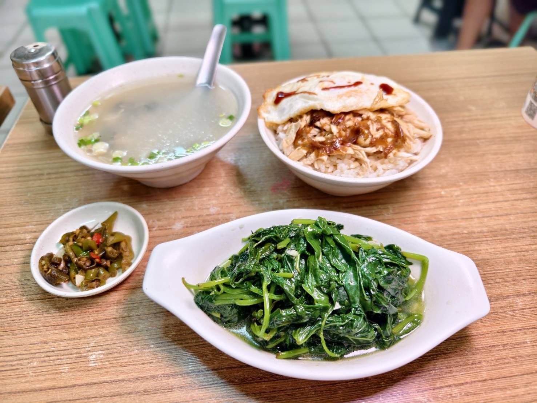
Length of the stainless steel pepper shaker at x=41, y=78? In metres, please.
0.085 m.

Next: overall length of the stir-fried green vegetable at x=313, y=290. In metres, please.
0.160 m.

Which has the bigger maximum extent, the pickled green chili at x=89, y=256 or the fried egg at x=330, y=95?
The fried egg.

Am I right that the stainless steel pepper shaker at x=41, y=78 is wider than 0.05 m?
No.

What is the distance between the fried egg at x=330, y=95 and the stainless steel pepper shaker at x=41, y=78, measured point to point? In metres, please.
0.265 m.

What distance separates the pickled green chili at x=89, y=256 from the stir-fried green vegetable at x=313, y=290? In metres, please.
0.178 m.

